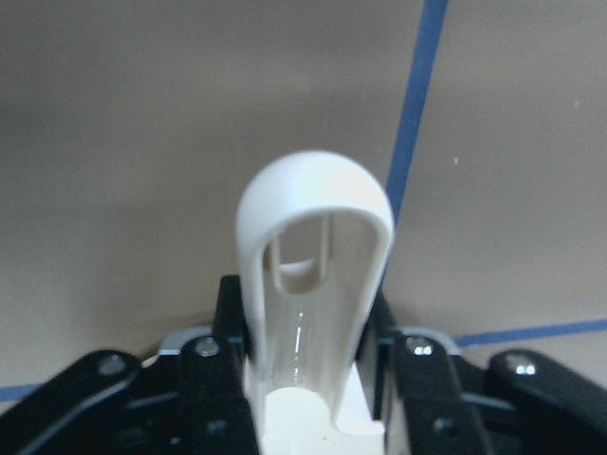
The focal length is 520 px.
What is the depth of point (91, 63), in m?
0.195
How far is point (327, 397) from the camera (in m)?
0.171
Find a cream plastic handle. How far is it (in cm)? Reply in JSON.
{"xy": [307, 306], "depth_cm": 16.0}
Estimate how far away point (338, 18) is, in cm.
20.3
